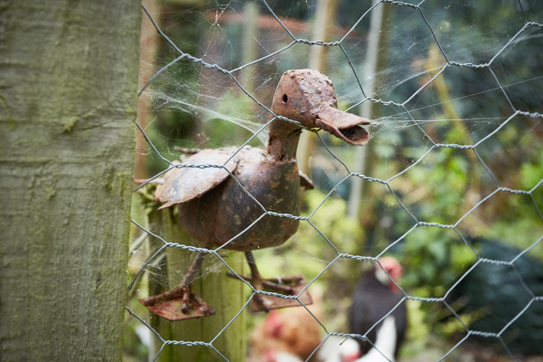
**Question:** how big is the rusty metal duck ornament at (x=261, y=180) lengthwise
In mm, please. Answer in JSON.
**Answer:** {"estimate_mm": 195}

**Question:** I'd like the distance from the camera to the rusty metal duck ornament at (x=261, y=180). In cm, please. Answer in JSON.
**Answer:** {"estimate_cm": 45.3}

